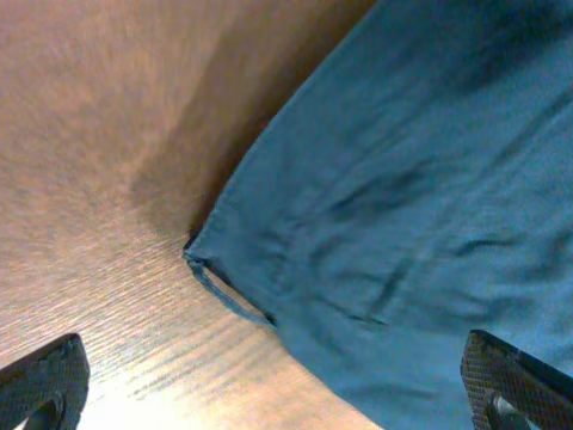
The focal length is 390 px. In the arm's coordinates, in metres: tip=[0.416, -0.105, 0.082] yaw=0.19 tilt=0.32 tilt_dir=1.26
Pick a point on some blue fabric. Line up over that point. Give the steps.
Blue fabric: pixel (437, 208)
Where the gripper would land: (246, 256)
Gap right in the image ~ 0.094 m
Gap up in the image ~ 0.022 m
Image right, in the arm's axes = (cos(yaw), sin(yaw)) = (cos(0.19), sin(0.19)) = (0.982, 0.189)
Image up, in the arm's axes = (-sin(yaw), cos(yaw)) = (-0.189, 0.982)
Move = gap right * image right + gap up * image up = 0.094 * (0.982, 0.189) + 0.022 * (-0.189, 0.982) = (0.088, 0.039) m
Target = tip + move = (0.416, -0.105) + (0.088, 0.039) = (0.504, -0.066) m
Distance to move = sqrt(0.088**2 + 0.039**2) = 0.096 m
Lined up before moving (within 0.02 m)? 0.096 >= 0.02, so no
